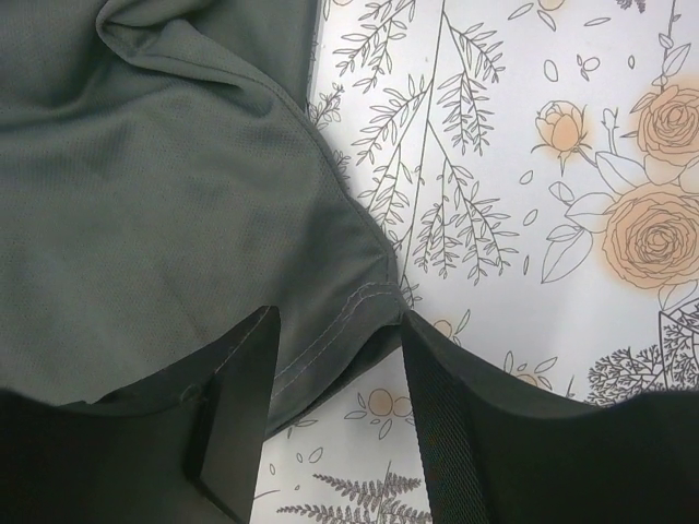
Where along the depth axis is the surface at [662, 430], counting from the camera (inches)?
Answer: 1.3
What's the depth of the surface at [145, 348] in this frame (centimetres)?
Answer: 19.8
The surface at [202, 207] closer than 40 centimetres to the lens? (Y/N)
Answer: Y
